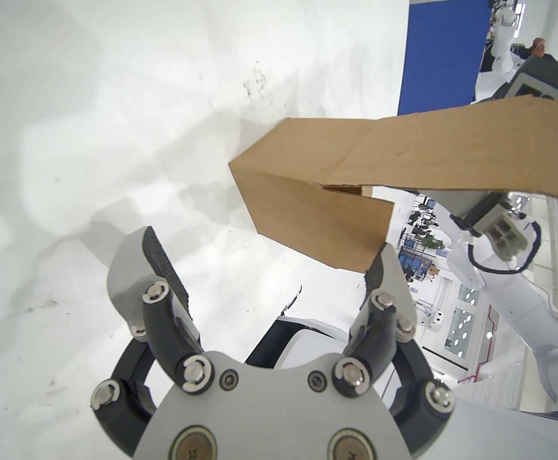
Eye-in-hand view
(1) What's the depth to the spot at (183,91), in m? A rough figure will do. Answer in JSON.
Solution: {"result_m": 0.12}
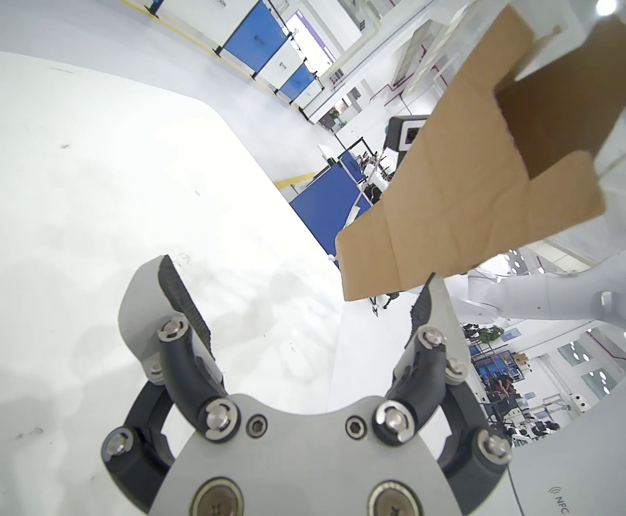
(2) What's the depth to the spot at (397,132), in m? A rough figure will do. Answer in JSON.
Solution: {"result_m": 0.25}
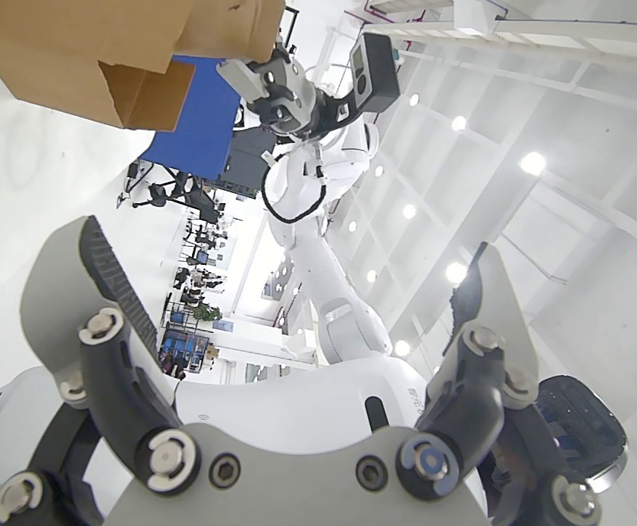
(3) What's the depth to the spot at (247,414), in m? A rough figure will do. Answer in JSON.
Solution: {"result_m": 0.45}
